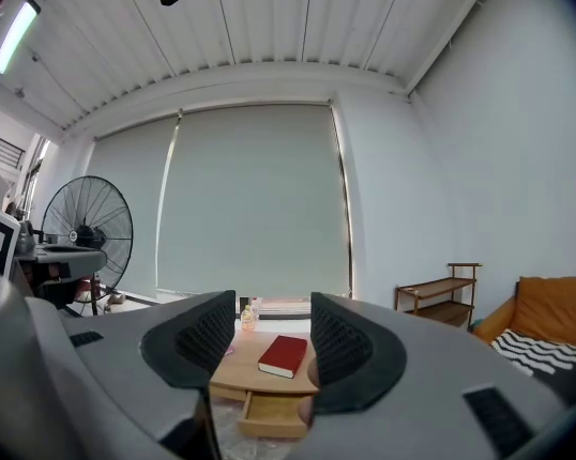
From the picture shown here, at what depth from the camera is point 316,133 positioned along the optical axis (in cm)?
144.5

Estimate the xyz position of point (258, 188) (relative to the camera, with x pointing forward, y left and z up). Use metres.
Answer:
(1.341, 0.254, 0.357)

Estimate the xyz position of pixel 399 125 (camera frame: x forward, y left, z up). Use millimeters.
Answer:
(1310, -1208, 1060)

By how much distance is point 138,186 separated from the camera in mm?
1232

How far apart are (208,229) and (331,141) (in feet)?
4.729

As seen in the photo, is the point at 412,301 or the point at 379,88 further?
the point at 379,88

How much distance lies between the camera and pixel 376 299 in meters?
1.129

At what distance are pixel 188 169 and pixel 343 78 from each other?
6.142 feet

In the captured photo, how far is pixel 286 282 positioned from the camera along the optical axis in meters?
1.294

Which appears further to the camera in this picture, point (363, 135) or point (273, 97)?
point (273, 97)

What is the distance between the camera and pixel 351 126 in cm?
125.0

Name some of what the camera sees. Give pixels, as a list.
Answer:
- drawer (273, 411)

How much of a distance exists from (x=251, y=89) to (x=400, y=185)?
175.4cm

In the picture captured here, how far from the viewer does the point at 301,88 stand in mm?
1326

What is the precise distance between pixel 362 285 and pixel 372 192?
2.414 feet

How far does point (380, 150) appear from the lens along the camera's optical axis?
1250 millimetres

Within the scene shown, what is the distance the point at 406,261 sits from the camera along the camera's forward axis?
1.172 m
